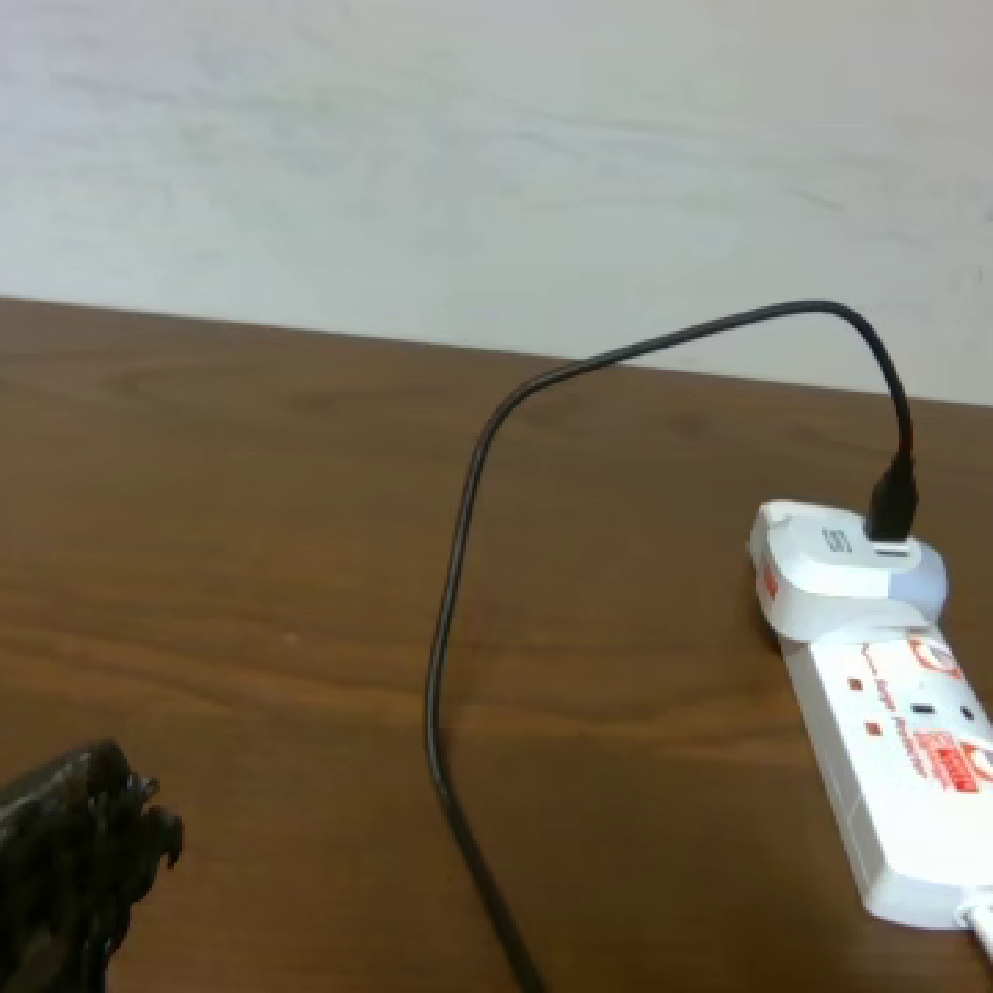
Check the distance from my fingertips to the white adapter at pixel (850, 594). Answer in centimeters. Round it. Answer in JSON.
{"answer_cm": 27}

